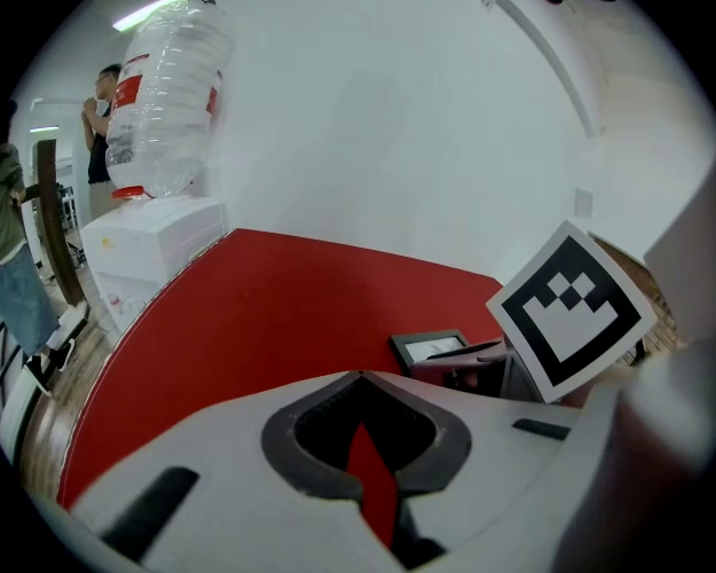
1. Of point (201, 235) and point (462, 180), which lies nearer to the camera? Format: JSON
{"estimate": "point (201, 235)"}
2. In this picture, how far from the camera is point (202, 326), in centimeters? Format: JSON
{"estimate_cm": 17.4}
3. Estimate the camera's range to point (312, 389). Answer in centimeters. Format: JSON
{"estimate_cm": 7.9}
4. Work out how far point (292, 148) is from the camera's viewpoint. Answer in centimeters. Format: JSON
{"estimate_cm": 38.0}
